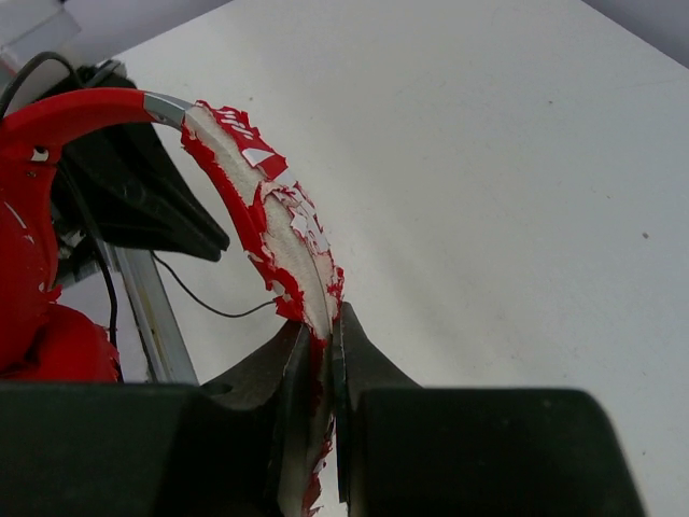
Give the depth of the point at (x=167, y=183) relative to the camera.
27.3cm
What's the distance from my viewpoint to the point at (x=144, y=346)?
46.4cm
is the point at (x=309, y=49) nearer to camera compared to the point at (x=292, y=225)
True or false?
False
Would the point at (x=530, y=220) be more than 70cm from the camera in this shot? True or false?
False
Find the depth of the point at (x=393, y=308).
44.4cm
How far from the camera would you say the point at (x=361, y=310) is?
44.8cm
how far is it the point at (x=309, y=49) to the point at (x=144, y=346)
49.3cm
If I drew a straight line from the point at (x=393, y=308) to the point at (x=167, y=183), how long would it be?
25.9cm
